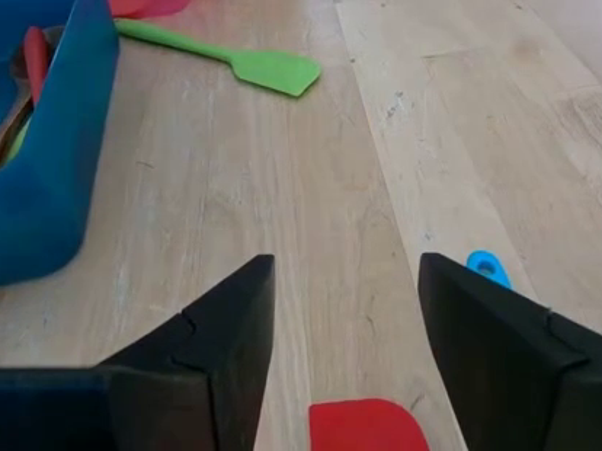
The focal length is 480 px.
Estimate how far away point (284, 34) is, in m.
0.360
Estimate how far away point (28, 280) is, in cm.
22.0
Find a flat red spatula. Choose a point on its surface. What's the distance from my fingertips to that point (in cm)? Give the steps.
Where the fingertips would meet: pixel (346, 274), depth ≈ 10.9 cm
Flat red spatula: pixel (365, 426), depth ≈ 15.9 cm
Forward = object depth - fingertip depth = 15.9 - 10.9 = 5.0 cm
Right of the fingertips ≈ 1.2 cm
Down from the fingertips ≈ 6.0 cm
Distance = √(forward² + right² + down²) = √(5.0² + 1.2² + 6.0²) = 7.9 cm
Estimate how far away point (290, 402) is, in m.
0.168
